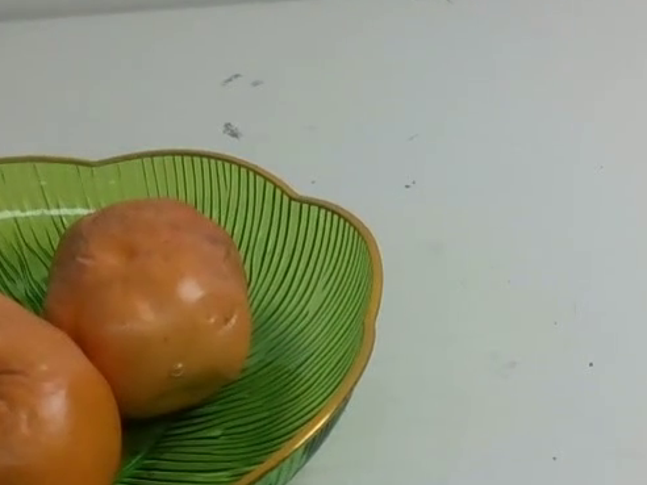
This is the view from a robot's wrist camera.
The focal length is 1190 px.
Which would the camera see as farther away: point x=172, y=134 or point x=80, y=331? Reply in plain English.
It would be point x=172, y=134.
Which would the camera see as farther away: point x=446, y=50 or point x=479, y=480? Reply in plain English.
It would be point x=446, y=50.
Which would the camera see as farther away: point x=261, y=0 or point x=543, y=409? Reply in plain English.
It would be point x=261, y=0.
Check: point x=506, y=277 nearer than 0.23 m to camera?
No
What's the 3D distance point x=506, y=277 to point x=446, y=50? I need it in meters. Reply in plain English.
The distance is about 0.253 m.
